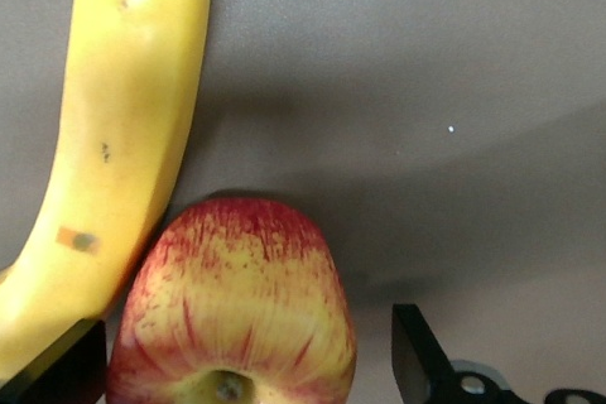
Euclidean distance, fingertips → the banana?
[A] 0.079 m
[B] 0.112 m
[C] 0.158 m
A
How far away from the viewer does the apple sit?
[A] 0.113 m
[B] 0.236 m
A
